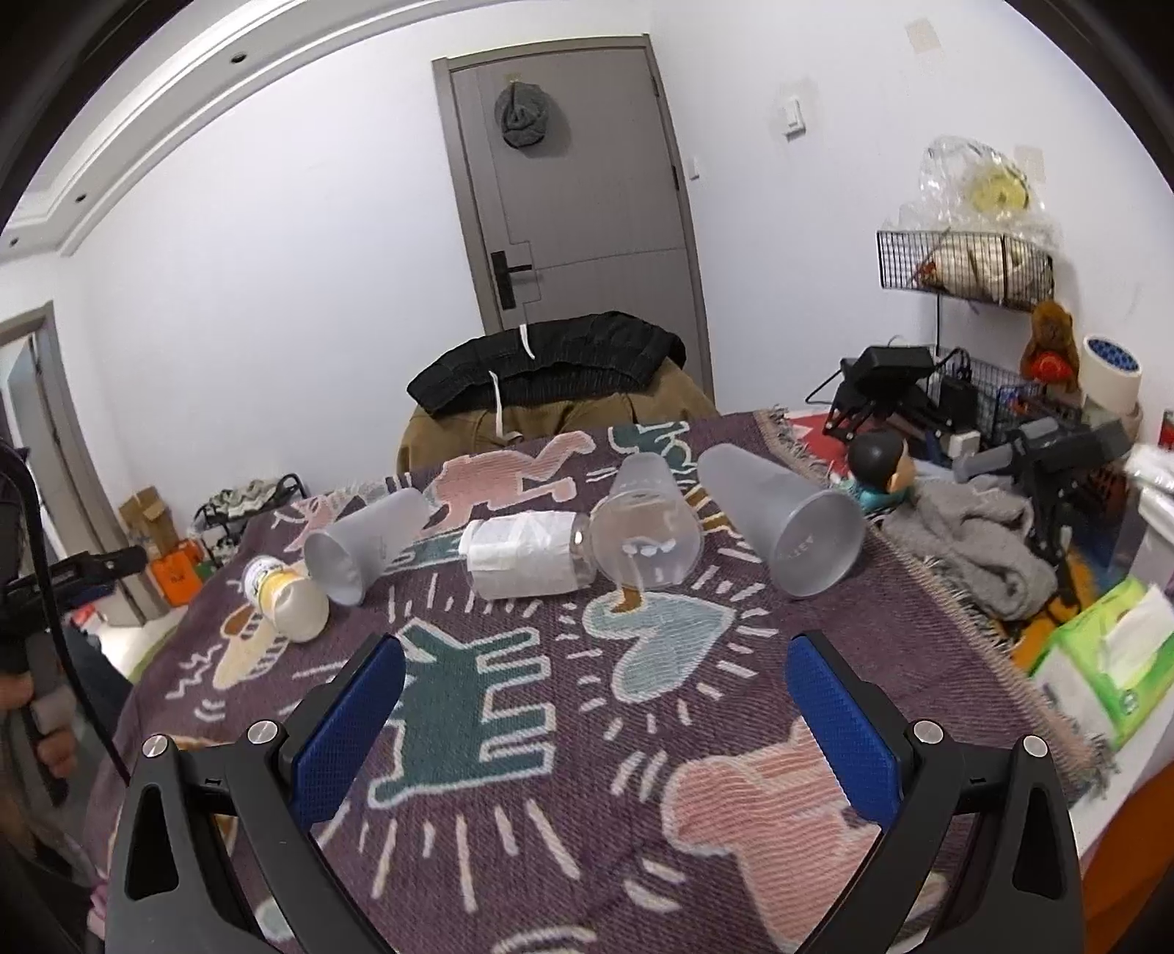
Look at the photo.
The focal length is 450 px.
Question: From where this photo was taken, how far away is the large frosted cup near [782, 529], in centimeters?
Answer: 28.4 cm

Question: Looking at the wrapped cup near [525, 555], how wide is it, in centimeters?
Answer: 7.1 cm

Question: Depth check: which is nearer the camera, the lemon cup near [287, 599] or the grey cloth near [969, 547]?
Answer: The grey cloth

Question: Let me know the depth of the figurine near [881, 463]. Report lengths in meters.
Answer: 0.341 m

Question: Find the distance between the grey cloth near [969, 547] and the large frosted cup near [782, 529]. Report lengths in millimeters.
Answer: 176 mm

